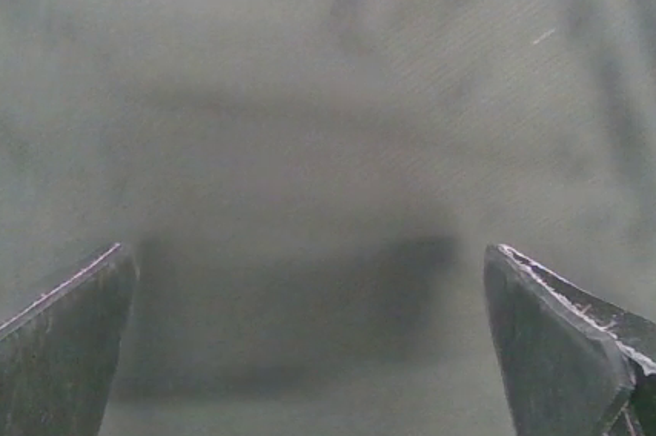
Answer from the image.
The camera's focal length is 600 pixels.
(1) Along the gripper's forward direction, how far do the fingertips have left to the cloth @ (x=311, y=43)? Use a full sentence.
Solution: Measured along the approach axis, the fingertips are short of the cloth @ (x=311, y=43) by 2.0 in.
